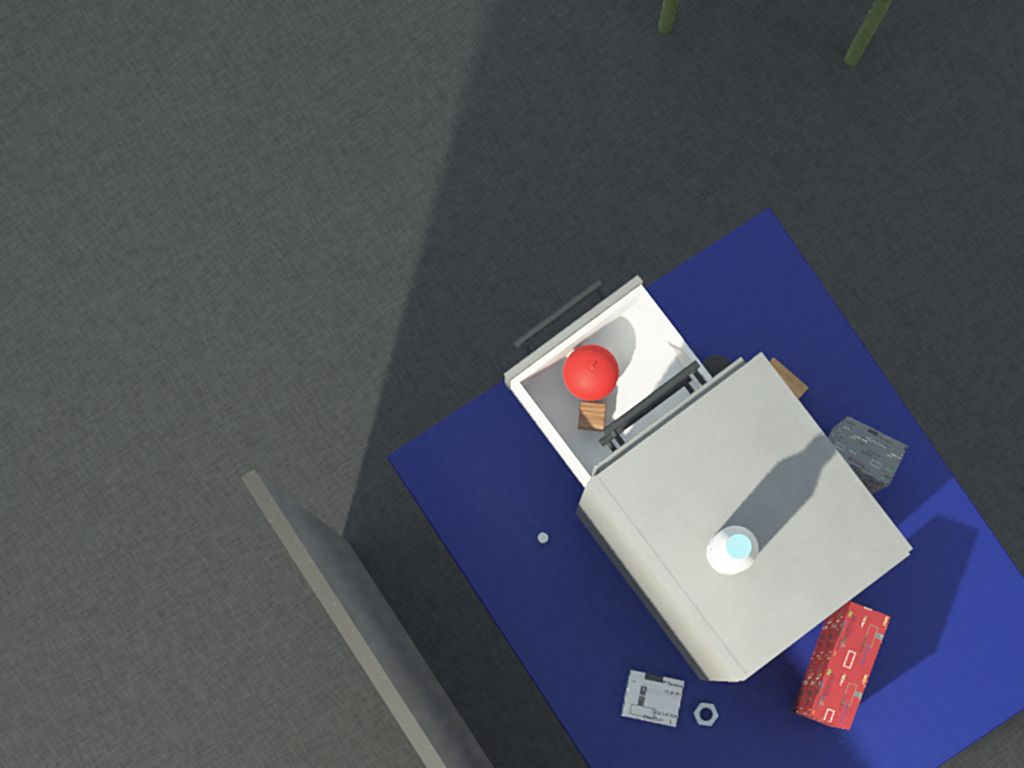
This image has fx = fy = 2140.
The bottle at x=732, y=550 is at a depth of 8.5 ft.
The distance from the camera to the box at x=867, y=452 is 10.2 ft.
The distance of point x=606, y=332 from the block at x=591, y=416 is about 0.4 ft.
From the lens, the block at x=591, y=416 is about 10.1 ft away.
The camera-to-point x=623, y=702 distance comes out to 10.5 ft.
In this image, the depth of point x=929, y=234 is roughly 14.0 ft.
